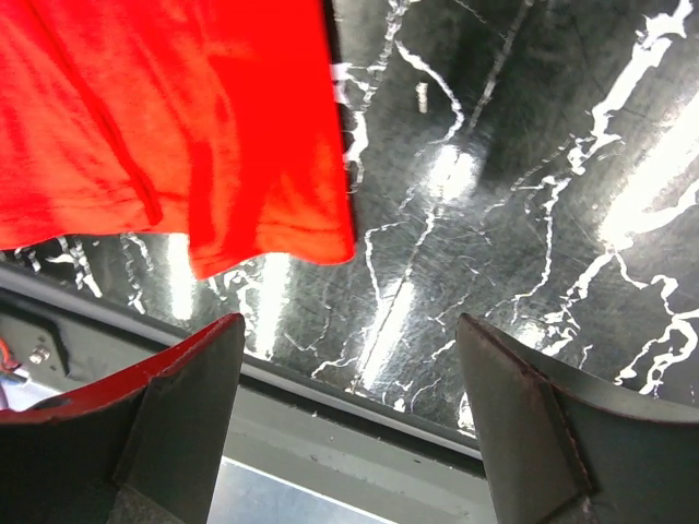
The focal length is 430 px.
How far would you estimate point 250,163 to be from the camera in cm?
18.9

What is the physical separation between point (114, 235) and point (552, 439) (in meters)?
0.263

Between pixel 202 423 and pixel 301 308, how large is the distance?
148 millimetres

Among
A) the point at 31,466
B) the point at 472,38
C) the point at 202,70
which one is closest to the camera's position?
the point at 31,466

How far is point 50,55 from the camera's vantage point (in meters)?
0.189

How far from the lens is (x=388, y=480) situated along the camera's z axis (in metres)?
0.349

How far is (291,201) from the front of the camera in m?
0.203

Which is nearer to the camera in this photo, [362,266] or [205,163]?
[205,163]

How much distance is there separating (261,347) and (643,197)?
230mm

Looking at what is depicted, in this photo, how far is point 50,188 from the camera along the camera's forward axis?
9.25 inches

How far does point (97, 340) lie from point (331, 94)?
0.286m

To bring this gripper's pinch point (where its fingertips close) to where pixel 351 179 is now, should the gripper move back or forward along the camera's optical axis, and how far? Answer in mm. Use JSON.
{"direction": "forward", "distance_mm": 45}

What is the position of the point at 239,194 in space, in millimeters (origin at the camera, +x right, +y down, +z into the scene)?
(-51, -32, 191)

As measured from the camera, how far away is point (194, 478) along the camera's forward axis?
4.07 inches

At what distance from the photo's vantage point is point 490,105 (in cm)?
16.0

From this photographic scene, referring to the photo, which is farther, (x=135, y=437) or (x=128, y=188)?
(x=128, y=188)

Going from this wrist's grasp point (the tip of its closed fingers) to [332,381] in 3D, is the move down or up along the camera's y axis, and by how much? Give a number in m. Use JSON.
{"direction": "down", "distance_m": 0.059}

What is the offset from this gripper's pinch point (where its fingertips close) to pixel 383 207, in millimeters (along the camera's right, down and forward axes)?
(16, -47, 50)

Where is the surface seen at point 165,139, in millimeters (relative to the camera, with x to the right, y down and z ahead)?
(-90, -61, 204)

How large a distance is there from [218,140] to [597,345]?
209mm

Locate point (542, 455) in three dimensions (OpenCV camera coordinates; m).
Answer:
(0.037, 0.037, 0.083)

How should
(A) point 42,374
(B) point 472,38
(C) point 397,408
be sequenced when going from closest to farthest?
(B) point 472,38 < (C) point 397,408 < (A) point 42,374

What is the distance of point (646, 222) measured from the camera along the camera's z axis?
17.1 cm

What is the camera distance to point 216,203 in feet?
0.628

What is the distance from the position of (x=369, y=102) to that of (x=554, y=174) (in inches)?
3.12

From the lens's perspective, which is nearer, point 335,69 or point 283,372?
point 335,69

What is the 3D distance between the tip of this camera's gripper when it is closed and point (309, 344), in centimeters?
13.1
